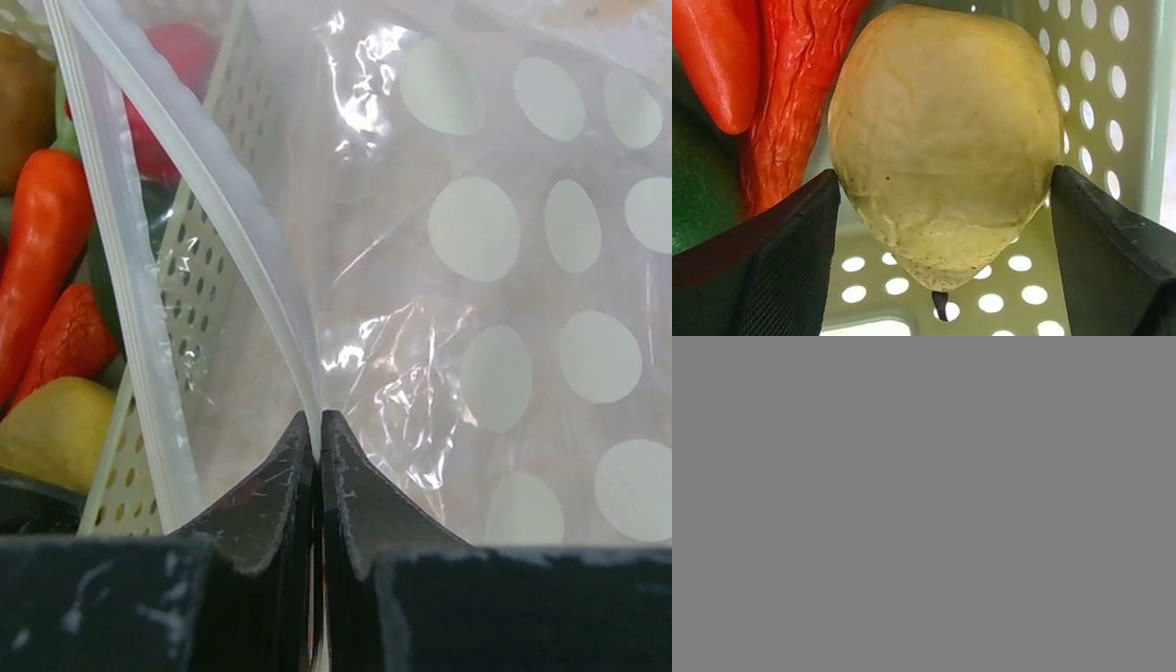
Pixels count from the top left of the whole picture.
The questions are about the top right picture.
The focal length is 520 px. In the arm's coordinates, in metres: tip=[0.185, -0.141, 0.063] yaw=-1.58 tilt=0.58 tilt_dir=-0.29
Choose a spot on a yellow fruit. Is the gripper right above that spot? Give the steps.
Yellow fruit: at (940, 101)
Where the gripper would land: (948, 179)
Gap right in the picture ≈ -0.004 m
Gap up in the picture ≈ 0.028 m
Picture right, in the arm's axes = (cos(yaw), sin(yaw)) = (cos(-1.58), sin(-1.58)) = (-0.009, -1.000)
Picture up, in the arm's axes = (-sin(yaw), cos(yaw)) = (1.000, -0.009)
Move = gap right * picture right + gap up * picture up = -0.004 * (-0.009, -1.000) + 0.028 * (1.000, -0.009) = (0.028, 0.004) m
New position = tip + move = (0.185, -0.141) + (0.028, 0.004) = (0.213, -0.137) m
Length of the move = sqrt(0.028^2 + 0.004^2) = 0.028 m
Lined up (within 0.02 m)? 0.028 >= 0.02, so no
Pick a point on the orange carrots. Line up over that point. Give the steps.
Orange carrots: at (745, 6)
Where the gripper would land: (948, 179)
Gap right in the picture ≈ -0.053 m
Gap up in the picture ≈ 0.049 m
Picture right, in the arm's axes = (cos(yaw), sin(yaw)) = (cos(-1.58), sin(-1.58)) = (-0.009, -1.000)
Picture up, in the arm's axes = (-sin(yaw), cos(yaw)) = (1.000, -0.009)
Move = gap right * picture right + gap up * picture up = -0.053 * (-0.009, -1.000) + 0.049 * (1.000, -0.009) = (0.049, 0.053) m
New position = tip + move = (0.185, -0.141) + (0.049, 0.053) = (0.234, -0.088) m
Length of the move = sqrt(0.049^2 + 0.053^2) = 0.072 m
Lined up before moving (within 0.02 m)? 0.072 >= 0.02, so no
